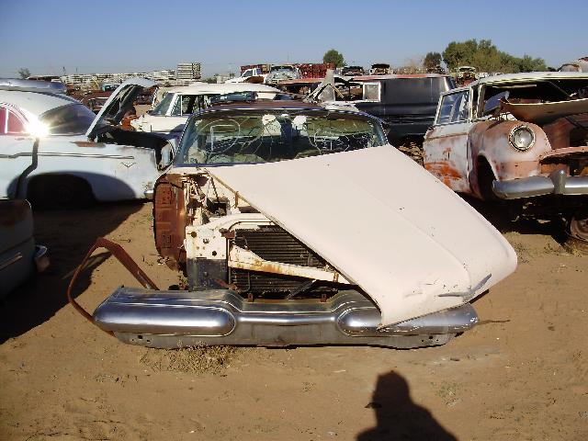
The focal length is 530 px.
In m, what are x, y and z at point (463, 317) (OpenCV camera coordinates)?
(1.02, 0.58, 3.20)

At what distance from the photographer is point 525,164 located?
17.4ft

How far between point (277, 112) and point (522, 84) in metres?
3.81

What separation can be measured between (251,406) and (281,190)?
136 cm

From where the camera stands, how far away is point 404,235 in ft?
10.7

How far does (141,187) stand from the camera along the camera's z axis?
7391 millimetres

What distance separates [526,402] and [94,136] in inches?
249

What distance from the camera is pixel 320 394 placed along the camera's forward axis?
3.24 m

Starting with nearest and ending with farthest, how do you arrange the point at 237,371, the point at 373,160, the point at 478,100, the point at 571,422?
the point at 571,422, the point at 237,371, the point at 373,160, the point at 478,100

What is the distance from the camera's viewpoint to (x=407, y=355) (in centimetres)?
371

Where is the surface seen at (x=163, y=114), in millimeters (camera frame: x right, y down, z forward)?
(-2488, -2031, 10219)

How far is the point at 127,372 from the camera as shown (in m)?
3.50

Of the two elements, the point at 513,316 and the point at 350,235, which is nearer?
the point at 350,235

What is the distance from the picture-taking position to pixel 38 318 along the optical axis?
4.33m

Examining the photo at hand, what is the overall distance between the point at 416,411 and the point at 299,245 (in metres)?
1.23

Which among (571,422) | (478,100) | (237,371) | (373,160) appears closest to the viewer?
(571,422)

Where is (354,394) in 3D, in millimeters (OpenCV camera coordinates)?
(364, 1053, 3230)

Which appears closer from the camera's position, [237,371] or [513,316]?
[237,371]

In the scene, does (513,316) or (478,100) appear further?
(478,100)

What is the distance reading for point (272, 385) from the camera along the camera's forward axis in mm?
3342

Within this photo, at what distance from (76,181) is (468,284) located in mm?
6120

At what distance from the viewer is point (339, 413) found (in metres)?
3.03

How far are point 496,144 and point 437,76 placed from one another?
6.20 meters
